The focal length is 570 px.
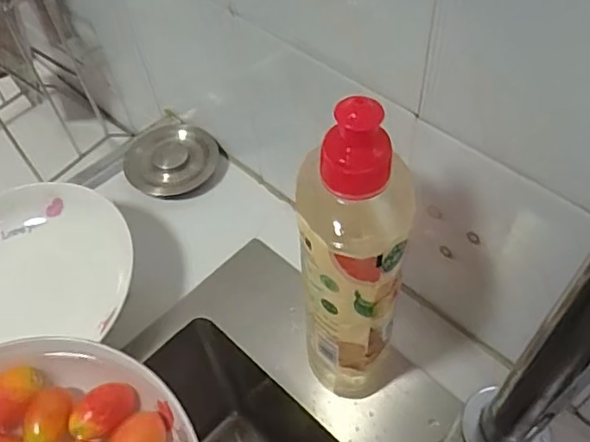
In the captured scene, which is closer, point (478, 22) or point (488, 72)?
point (478, 22)

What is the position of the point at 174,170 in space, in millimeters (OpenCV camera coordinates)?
(-107, -45, 512)

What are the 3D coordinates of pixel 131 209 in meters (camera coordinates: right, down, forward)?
(-0.146, -0.010, 0.513)

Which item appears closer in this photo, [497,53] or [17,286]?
[497,53]

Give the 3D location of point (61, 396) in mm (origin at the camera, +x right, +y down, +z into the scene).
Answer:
(-119, 90, 292)

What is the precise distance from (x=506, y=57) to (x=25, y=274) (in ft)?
1.29

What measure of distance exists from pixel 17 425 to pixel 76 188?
0.714 ft

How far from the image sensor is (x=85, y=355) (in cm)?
30.1

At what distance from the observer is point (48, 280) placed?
1.531 feet

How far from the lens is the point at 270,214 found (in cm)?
50.8

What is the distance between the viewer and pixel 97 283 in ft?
1.49

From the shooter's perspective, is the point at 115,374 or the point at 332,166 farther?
the point at 115,374

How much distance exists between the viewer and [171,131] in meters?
0.54

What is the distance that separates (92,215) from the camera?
1.507ft

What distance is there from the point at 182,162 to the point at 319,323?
249 millimetres

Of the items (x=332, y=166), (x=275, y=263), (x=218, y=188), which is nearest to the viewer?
(x=332, y=166)

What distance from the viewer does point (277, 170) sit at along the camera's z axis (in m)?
0.54

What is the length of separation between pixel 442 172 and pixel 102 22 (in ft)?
1.52

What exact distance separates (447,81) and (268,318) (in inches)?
8.53

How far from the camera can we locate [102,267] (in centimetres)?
45.7

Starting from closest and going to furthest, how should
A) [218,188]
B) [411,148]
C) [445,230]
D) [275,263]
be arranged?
[411,148] → [445,230] → [275,263] → [218,188]

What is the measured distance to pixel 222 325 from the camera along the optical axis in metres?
0.43
